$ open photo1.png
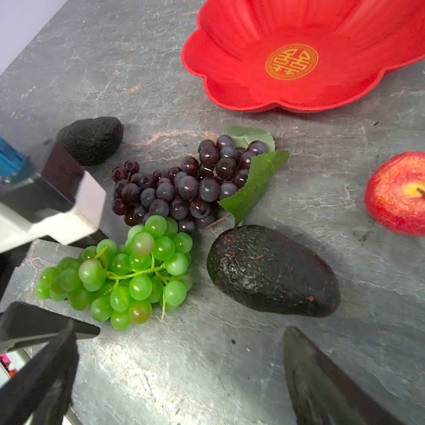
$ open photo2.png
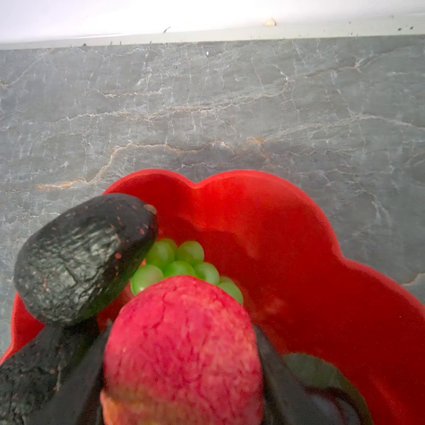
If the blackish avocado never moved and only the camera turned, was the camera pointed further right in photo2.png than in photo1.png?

Yes.

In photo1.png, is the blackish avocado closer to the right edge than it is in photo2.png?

Yes.

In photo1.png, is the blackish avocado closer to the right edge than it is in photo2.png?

Yes.

